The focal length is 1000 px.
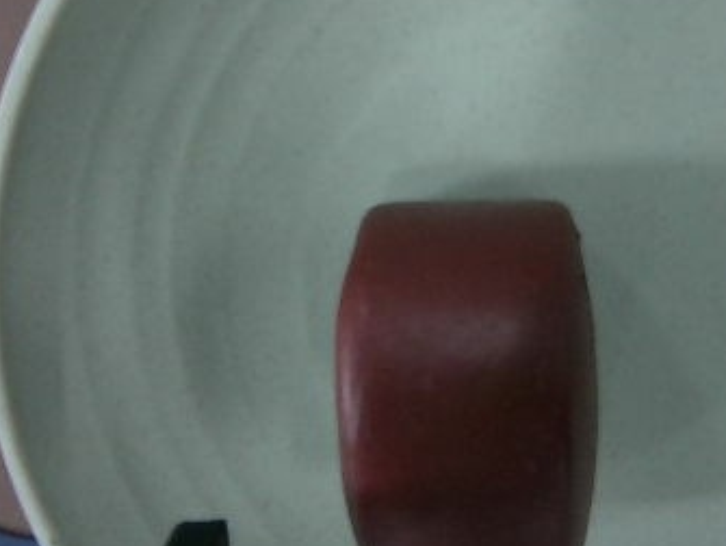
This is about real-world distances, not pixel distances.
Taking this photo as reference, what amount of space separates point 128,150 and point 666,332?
94mm

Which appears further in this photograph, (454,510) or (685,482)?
(685,482)

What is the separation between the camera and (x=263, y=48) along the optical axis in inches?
6.22

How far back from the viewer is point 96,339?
0.170 meters

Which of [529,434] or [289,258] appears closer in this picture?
[529,434]

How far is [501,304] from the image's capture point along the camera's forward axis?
0.453 ft

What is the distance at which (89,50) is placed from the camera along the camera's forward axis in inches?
5.78

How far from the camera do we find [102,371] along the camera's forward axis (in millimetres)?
172

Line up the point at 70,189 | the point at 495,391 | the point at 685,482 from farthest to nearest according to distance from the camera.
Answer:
the point at 685,482, the point at 70,189, the point at 495,391

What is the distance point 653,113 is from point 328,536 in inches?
3.74

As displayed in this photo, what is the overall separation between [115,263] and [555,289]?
73 millimetres

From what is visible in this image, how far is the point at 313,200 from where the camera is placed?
0.168 metres

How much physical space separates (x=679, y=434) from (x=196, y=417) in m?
0.084

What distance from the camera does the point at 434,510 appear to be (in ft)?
0.471

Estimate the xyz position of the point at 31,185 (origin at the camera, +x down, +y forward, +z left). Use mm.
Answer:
(-13, 153, 49)

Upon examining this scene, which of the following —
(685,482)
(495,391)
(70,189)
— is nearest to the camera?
(495,391)

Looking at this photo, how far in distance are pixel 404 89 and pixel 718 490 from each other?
3.56 inches

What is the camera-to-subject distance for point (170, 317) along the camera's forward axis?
0.573 feet

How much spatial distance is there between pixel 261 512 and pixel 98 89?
3.18 inches

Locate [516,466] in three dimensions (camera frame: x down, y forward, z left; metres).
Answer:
(0.027, 0.139, -0.021)

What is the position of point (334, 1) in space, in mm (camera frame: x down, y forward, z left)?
(-43, 155, 5)

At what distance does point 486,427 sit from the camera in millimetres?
139

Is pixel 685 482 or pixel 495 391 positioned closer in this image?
pixel 495 391
